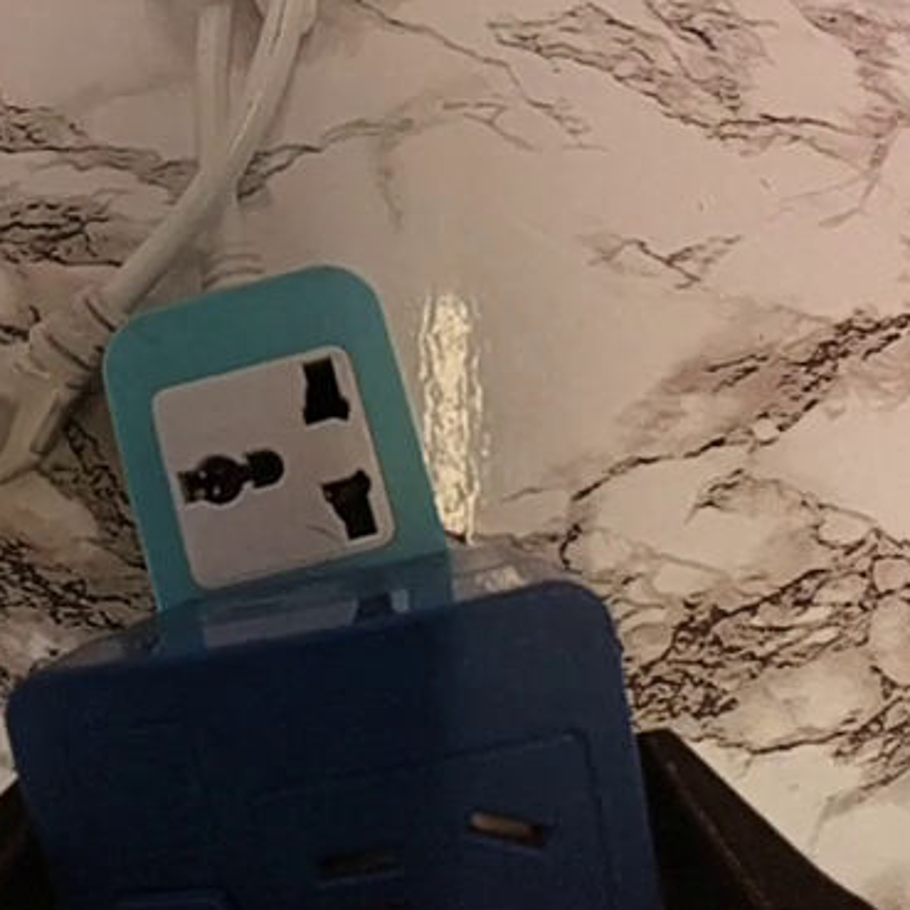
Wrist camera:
In the image from the wrist camera, what shift lines the gripper up on the matte dark blue cube socket?
A: right: 0.0 cm, then down: 2.7 cm B: right: 0.0 cm, then up: 2.7 cm
Answer: B: right: 0.0 cm, then up: 2.7 cm
In the image from the wrist camera, what shift lines the gripper up on the teal power strip?
A: left: 1.6 cm, then down: 2.1 cm B: left: 1.6 cm, then up: 2.1 cm
Answer: B: left: 1.6 cm, then up: 2.1 cm
